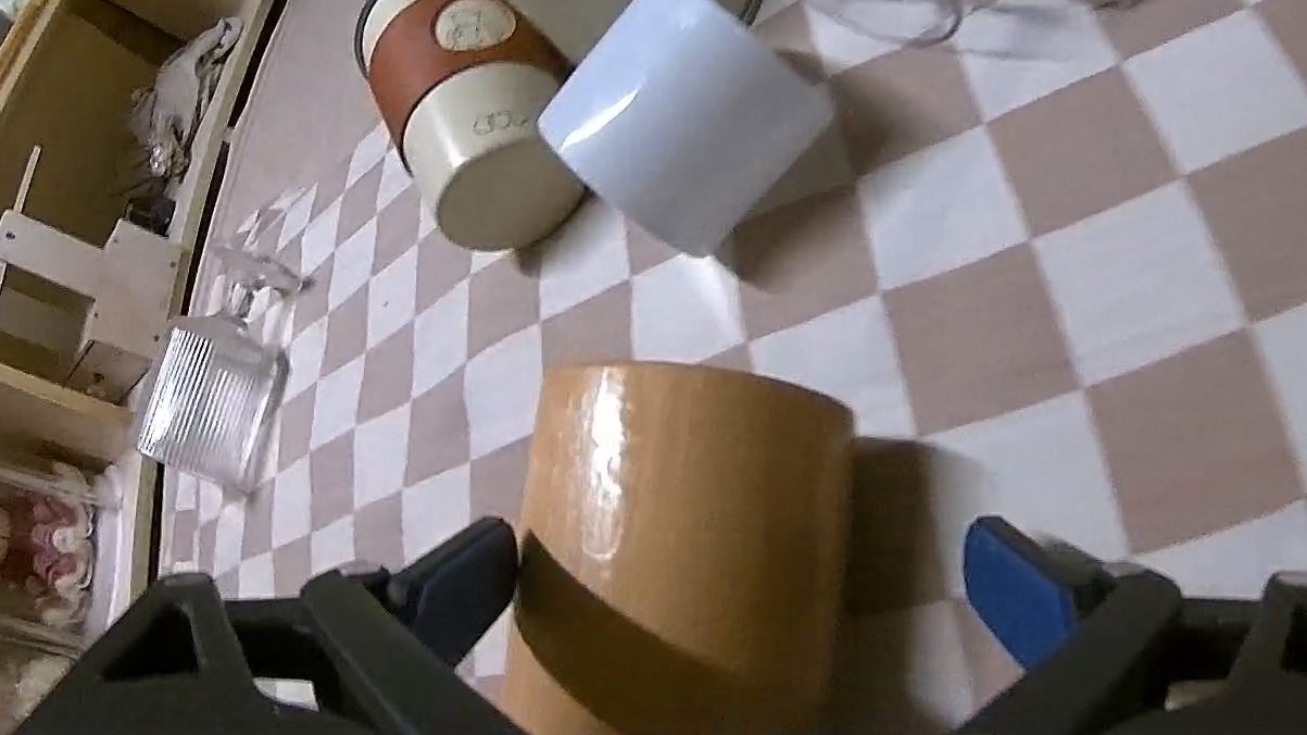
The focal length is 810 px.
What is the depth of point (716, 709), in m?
0.121
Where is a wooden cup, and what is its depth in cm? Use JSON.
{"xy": [683, 497], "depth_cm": 12.8}
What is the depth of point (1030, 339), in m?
0.175
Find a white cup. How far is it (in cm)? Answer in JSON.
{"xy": [683, 120], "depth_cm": 19.0}
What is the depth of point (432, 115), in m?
0.251
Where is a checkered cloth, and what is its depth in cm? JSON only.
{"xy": [1220, 282], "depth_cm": 15.3}
